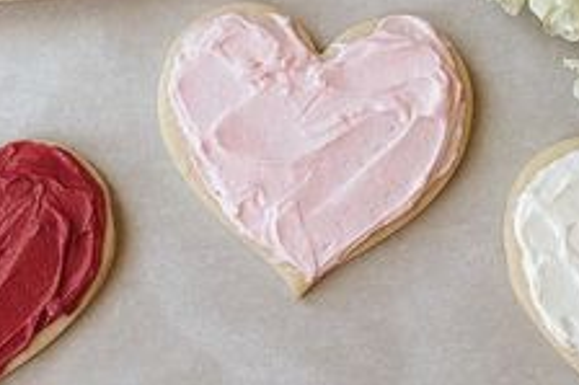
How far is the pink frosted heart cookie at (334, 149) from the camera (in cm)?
67.6
